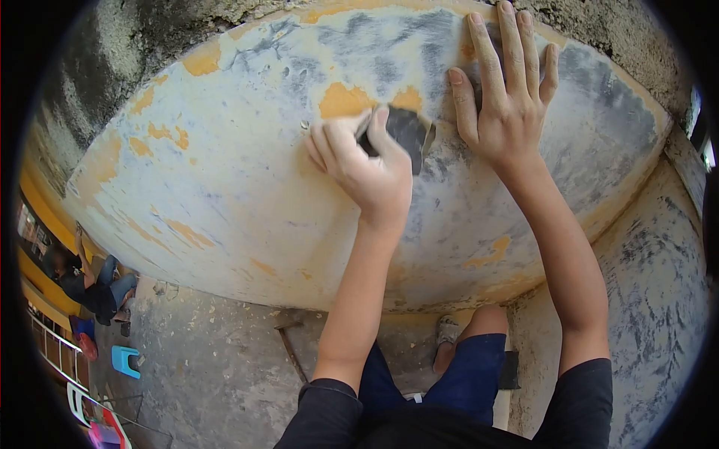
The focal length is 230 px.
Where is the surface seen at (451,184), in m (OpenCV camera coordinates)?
(0.117, -0.057, 0.308)

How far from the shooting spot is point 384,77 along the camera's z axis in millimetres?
188

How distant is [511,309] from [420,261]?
73.1 centimetres

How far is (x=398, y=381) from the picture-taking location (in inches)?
33.44

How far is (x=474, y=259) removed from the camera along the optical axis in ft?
1.635

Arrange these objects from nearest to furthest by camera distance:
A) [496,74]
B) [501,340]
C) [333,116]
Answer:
1. [496,74]
2. [333,116]
3. [501,340]

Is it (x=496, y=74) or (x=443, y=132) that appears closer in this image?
(x=496, y=74)

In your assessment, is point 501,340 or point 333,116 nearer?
point 333,116

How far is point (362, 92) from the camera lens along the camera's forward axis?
0.204 m

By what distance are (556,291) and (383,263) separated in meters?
0.240

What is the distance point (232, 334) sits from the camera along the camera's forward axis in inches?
39.63

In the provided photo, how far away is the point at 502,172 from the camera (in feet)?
0.735

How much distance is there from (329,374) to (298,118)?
1.122ft

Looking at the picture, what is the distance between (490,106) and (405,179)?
0.114m

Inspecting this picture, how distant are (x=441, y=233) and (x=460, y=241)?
5.7cm

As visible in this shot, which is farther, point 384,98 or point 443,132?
point 443,132

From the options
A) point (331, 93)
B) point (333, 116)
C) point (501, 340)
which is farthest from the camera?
point (501, 340)

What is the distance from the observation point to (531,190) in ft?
0.683

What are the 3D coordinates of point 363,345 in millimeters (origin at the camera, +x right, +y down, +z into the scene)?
(-7, 178, 308)

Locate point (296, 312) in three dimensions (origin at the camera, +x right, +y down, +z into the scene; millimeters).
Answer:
(-366, 446, 1074)

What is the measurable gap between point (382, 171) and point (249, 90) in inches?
6.76

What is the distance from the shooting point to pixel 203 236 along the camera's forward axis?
0.484 metres

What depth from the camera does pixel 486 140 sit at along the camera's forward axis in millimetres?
195
